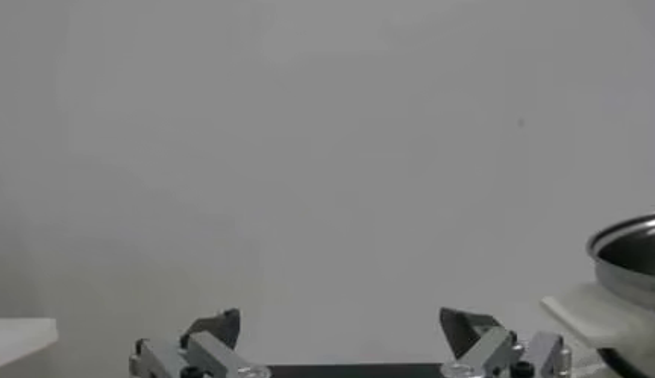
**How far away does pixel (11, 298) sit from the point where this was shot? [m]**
Approx. 0.696 m.

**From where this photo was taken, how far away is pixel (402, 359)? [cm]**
Approx. 65.7 cm.

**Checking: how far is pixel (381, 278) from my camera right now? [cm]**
Approx. 65.5 cm.

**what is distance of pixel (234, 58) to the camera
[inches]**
Approx. 25.9 in.

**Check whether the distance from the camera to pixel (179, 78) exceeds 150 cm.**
No.

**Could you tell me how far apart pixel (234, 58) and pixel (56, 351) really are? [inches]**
Approx. 19.1 in.

